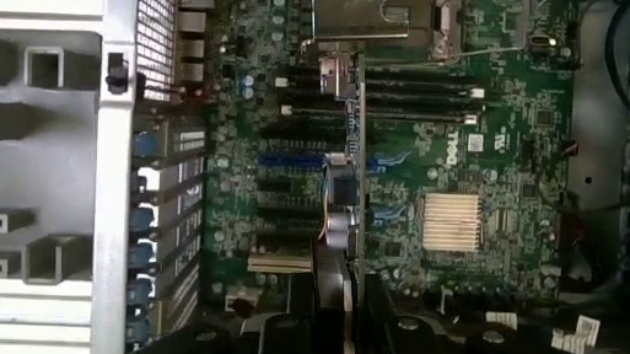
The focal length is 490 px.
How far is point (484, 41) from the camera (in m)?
0.37
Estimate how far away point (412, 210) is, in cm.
37.8
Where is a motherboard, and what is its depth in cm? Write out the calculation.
Pixel: (466, 134)
Endpoints: (205, 103), (571, 100)
Span in the image = sqrt((571 - 205)**2 + (103 - 100)**2) = 366 px
Real span ~ 28.6 cm
Distance from the camera = focal length * real span / span in the image = 490 * 28.6 / 366 = 38.3 cm
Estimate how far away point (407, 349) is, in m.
0.10
